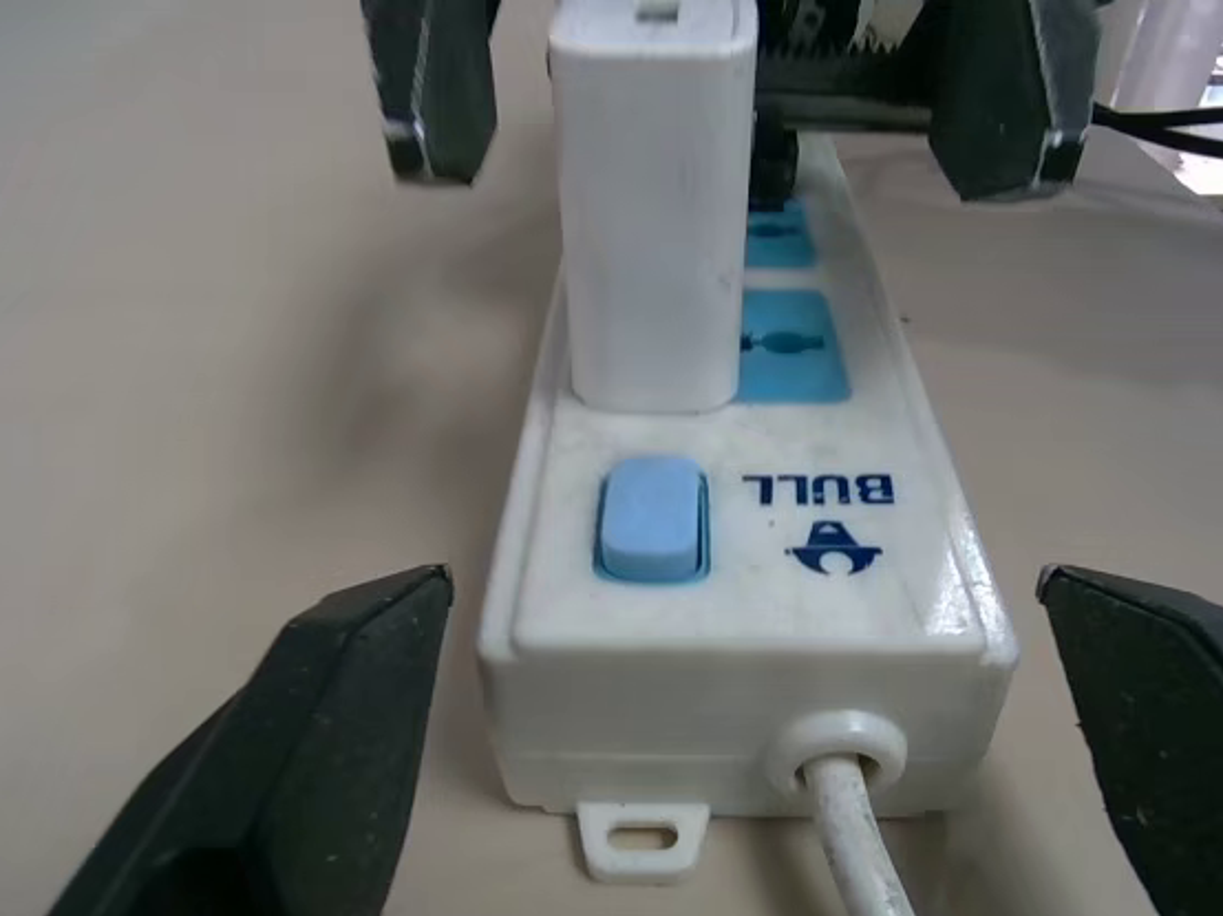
Planning a pinch grasp on the light blue switch: how wide is it? Give it in mm.
~14 mm.
Guess how far the white charger is from the lens. Give it in mm.
~103 mm.
I'm wondering how far the white charger is from the light blue switch. Give it in mm.
~38 mm.
